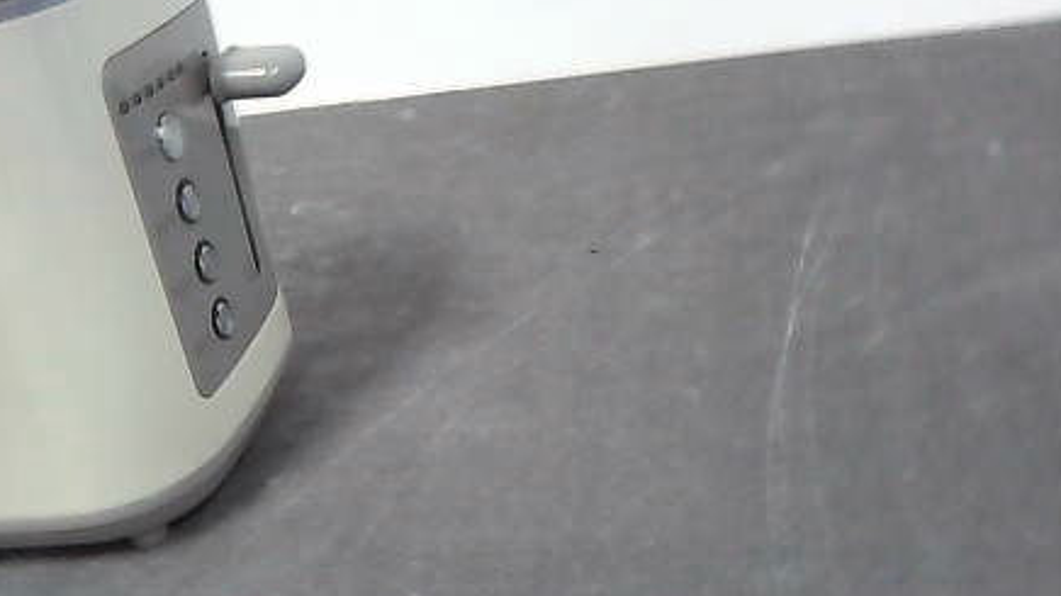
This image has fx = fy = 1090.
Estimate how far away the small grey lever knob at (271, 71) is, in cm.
35.6
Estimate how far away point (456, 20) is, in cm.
73.8
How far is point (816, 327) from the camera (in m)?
0.42
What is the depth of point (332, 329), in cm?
48.9
